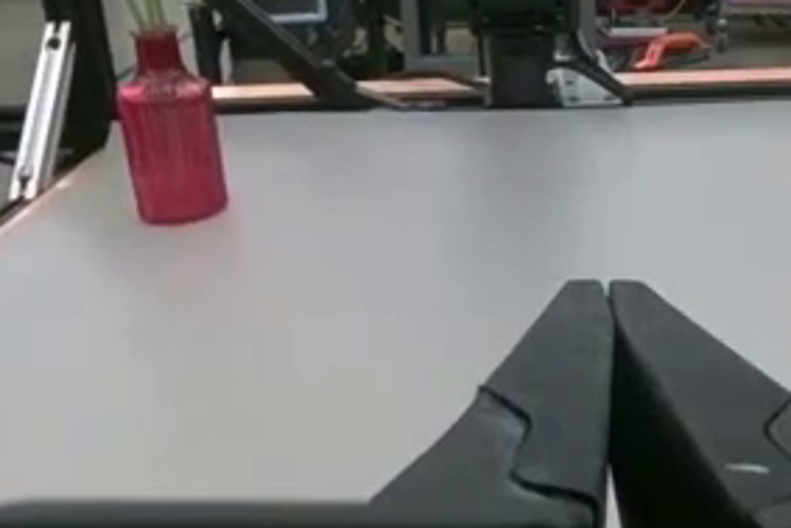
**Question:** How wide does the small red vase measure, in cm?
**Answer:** 5.5 centimetres

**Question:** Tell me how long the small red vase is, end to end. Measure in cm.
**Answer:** 12.7 centimetres

